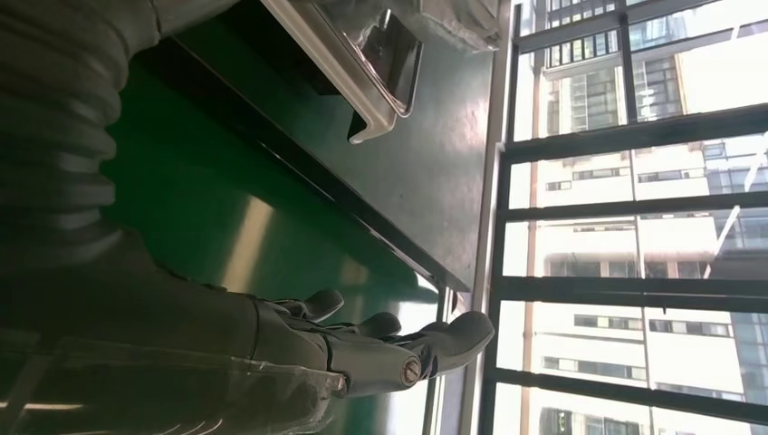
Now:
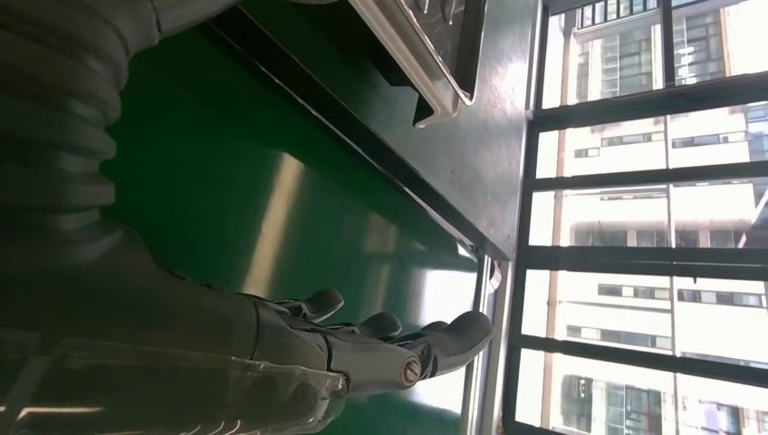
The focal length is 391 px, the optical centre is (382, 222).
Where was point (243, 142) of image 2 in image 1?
[144, 154]
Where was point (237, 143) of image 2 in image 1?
[137, 154]
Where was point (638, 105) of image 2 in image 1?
[604, 139]
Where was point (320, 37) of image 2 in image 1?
[236, 41]
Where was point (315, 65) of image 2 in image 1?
[229, 70]
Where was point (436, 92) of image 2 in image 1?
[368, 103]
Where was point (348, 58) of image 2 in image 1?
[272, 66]
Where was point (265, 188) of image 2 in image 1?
[173, 207]
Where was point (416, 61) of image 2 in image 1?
[341, 68]
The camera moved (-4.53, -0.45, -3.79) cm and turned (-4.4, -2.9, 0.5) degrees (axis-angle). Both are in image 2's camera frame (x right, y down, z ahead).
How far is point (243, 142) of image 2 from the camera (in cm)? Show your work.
In image 1: (144, 154)
Lens distortion: small
With the camera's turn undone = (144, 154) rotated by (4.4, 2.9, -0.5) degrees = (166, 127)
Parallax in x = 166 - 243 = -77 px
Pixels from centre = 166 - 382 = -216 px
Depth = (focal length × move right - pixels from centre × move ahead) / parallax = (391 × (-4.53) - (-216) × (-3.79)) / (-77) = (-1771.23 - 818.64) / (-77) = -2589.87 / (-77) = 33.6 cm
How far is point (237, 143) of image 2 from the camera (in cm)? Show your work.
In image 1: (137, 154)
Lens distortion: small
With the camera's turn undone = (137, 154) rotated by (4.4, 2.9, -0.5) degrees = (159, 127)
Parallax in x = 159 - 237 = -78 px
Pixels from centre = 159 - 382 = -223 px
Depth = (focal length × move right - pixels from centre × move ahead) / parallax = (391 × (-4.53) - (-223) × (-3.79)) / (-78) = (-1771.23 - 845.17) / (-78) = -2616.4 / (-78) = 33.5 cm
